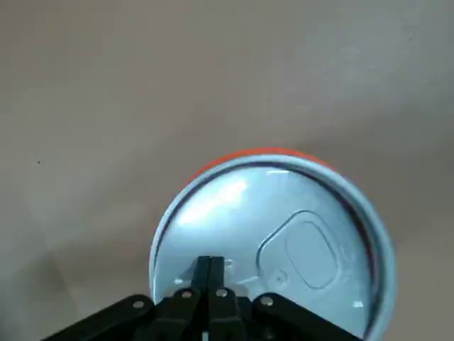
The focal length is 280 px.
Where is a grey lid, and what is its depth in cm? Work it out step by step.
Location: (286, 234)
Edge pixels: (161, 220), (370, 256)
Apparent size = sqrt((370 - 161)^2 + (256 - 220)^2) = 212 px
True size: about 13.0 cm
Distance = focal length * true size / apparent size = 280 * 13.0 / 212 = 17.2 cm
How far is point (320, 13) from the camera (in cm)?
37.2
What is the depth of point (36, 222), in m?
0.411
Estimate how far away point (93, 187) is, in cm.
40.4
